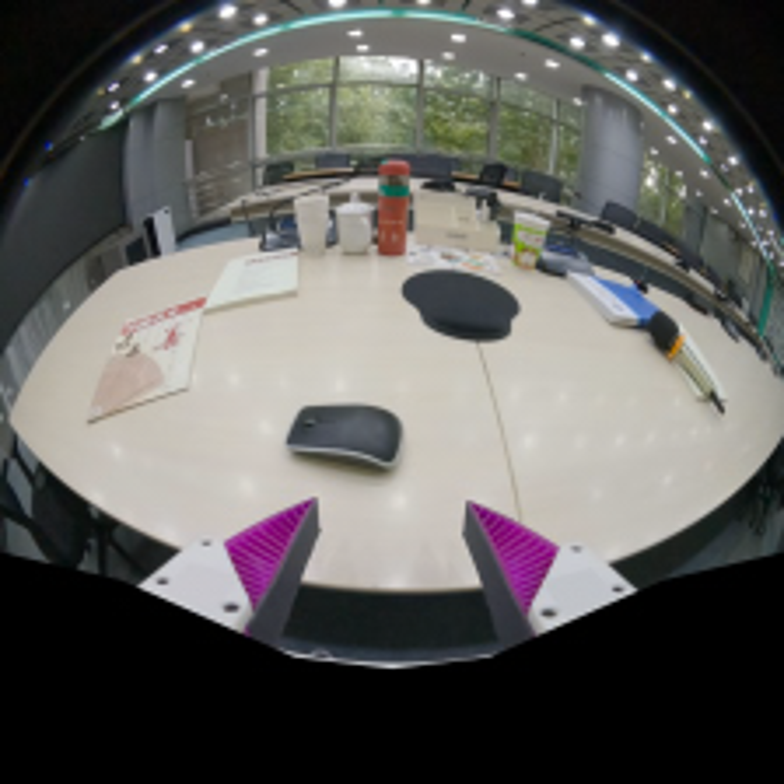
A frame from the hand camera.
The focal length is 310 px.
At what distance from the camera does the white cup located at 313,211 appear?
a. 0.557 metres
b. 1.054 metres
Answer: a.
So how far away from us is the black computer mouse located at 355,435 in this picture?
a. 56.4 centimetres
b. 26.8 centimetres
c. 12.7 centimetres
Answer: b.
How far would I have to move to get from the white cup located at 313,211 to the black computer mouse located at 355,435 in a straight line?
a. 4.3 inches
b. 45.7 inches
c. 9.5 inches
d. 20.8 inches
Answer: d.
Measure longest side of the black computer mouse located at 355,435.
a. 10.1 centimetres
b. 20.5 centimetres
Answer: a.
